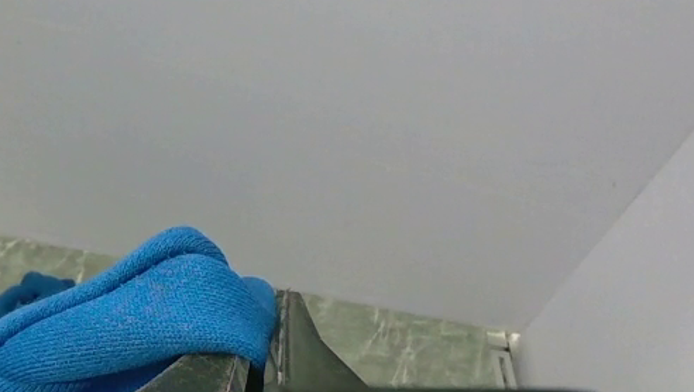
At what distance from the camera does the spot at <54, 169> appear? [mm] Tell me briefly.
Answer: The depth at the spot at <54, 169> is 705 mm.
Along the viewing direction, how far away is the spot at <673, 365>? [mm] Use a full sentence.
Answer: Relative to the camera, the spot at <673, 365> sits at a depth of 620 mm.
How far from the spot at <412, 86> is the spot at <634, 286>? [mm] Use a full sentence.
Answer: The vector from the spot at <634, 286> to the spot at <412, 86> has a length of 336 mm.
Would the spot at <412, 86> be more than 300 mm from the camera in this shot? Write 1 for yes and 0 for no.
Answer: 1
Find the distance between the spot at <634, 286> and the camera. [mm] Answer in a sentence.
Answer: The distance between the camera and the spot at <634, 286> comes out to 703 mm.
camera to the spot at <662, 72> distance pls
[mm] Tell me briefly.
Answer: The spot at <662, 72> sits 634 mm from the camera.
